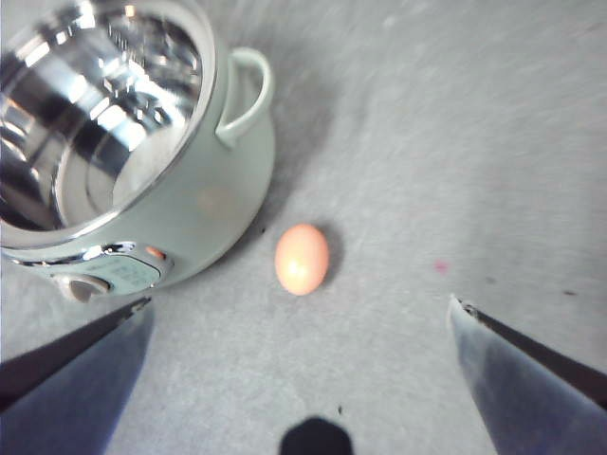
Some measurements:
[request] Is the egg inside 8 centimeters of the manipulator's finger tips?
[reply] no
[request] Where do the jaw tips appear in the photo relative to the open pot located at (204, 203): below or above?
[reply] below
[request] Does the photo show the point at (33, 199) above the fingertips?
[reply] yes
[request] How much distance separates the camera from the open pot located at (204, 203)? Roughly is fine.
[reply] roughly 31 centimeters
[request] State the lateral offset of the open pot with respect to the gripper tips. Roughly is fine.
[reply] left: 8 centimeters
